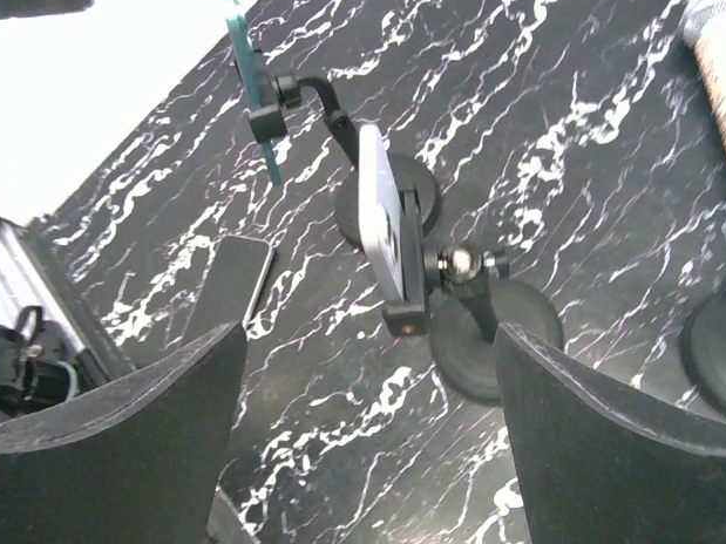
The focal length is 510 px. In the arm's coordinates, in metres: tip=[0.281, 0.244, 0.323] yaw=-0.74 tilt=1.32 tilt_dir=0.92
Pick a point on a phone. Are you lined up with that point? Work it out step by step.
Phone: pixel (379, 203)
Going straight down, the gripper lands at: (494, 444)
Error right in the image ≈ -0.013 m
Error up in the image ≈ 0.078 m
Image right, in the arm's axes = (cos(yaw), sin(yaw)) = (cos(-0.74), sin(-0.74)) = (0.738, -0.674)
Image up, in the arm's axes = (-sin(yaw), cos(yaw)) = (0.674, 0.738)
Move = error right · image right + error up · image up = -0.013 · (0.738, -0.674) + 0.078 · (0.674, 0.738) = (0.043, 0.066) m
Goal = tip + move = (0.281, 0.244) + (0.043, 0.066) = (0.324, 0.310) m
Length of the move = √(0.043² + 0.066²) = 0.079 m
Lined up (within 0.02 m)? 0.079 ≥ 0.02, so no
